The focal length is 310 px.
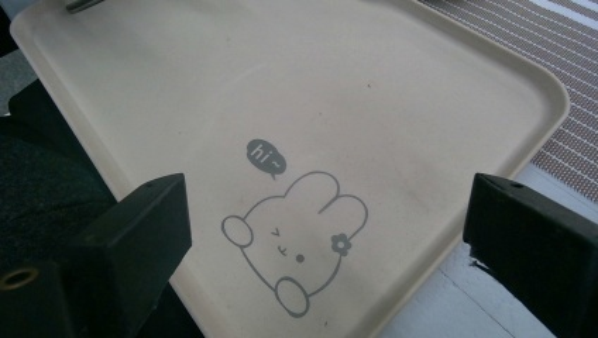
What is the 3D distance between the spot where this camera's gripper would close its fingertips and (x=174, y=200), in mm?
51

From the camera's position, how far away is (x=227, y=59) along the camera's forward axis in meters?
0.243

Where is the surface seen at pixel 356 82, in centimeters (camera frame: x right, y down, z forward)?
(4.3, -6.4, 22.7)

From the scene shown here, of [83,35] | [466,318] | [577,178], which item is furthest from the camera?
[83,35]

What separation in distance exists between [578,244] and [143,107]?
0.242 m

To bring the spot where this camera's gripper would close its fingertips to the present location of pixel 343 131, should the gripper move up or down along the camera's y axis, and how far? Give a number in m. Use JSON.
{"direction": "up", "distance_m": 0.031}

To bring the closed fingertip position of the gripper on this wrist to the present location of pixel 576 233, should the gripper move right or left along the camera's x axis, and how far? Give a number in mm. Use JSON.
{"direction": "right", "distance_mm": 48}

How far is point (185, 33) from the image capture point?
0.262m

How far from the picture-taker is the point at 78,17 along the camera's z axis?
277 mm

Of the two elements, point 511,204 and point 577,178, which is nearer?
point 511,204

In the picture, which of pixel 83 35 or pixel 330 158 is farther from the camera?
pixel 83 35

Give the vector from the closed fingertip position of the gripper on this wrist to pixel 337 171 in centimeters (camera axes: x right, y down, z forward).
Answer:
(1.6, -0.5, 7.9)

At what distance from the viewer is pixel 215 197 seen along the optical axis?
0.609 ft

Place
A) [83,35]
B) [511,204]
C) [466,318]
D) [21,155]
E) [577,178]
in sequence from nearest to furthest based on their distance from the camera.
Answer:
[511,204]
[466,318]
[577,178]
[21,155]
[83,35]

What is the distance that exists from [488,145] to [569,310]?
6.08 inches

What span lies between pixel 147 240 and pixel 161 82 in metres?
0.194

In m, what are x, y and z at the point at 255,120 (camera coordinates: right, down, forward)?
(-0.029, -0.033, 0.213)

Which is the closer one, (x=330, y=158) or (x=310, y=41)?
(x=330, y=158)

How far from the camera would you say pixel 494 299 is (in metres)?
0.155

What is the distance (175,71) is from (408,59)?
18.1 centimetres

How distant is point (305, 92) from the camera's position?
8.82 inches

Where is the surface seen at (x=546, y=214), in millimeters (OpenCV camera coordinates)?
(57, 11, 69)

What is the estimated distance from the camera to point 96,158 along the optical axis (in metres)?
0.195

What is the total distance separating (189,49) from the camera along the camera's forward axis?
251mm

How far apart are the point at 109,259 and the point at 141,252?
11 millimetres

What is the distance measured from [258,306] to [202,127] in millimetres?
123

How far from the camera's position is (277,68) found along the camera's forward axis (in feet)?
0.777
